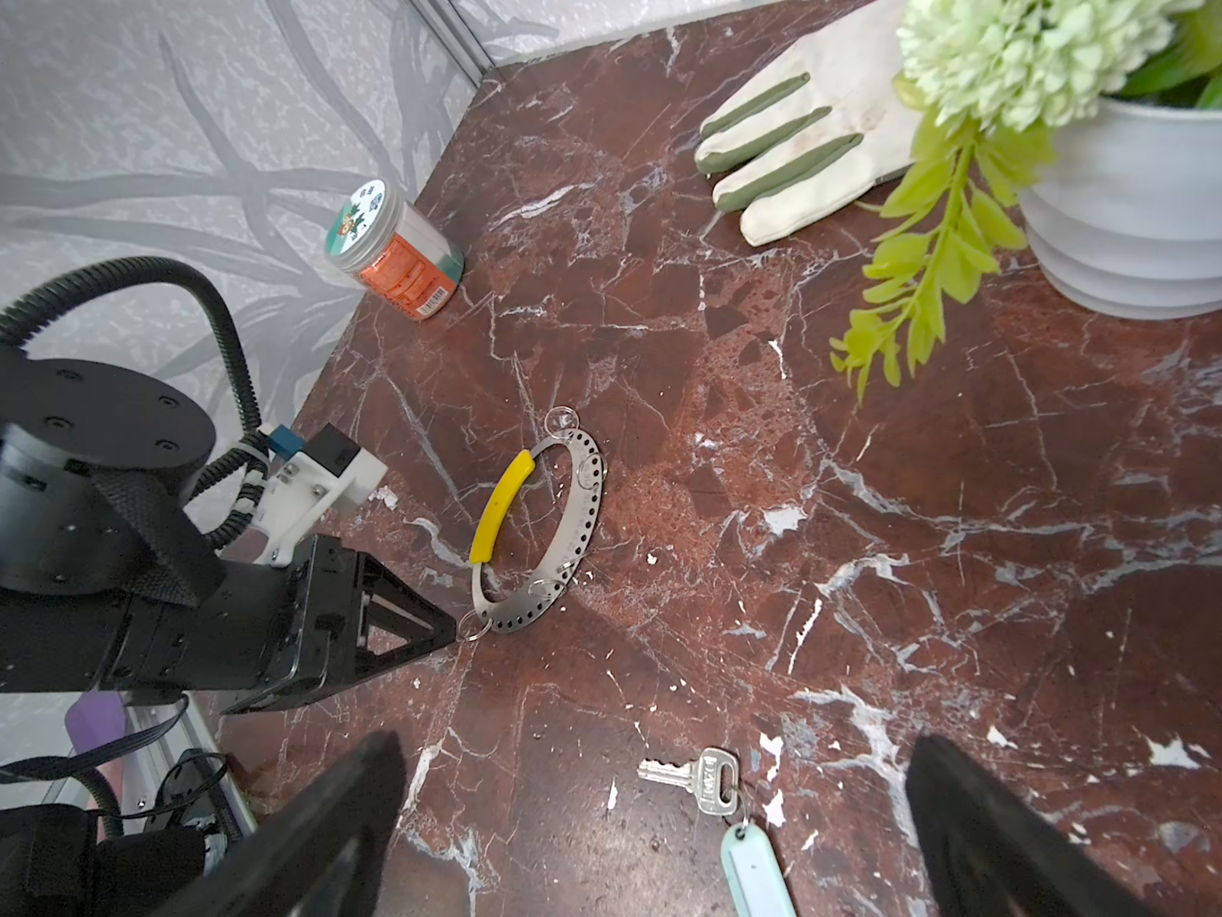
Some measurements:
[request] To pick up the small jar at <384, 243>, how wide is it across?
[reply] Roughly 7.5 centimeters.
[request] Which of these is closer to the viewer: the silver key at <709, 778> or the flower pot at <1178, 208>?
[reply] The flower pot is closer.
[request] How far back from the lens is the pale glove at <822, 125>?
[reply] Somewhere near 32.5 centimeters.
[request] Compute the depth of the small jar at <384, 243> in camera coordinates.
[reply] Somewhere near 43.9 centimeters.
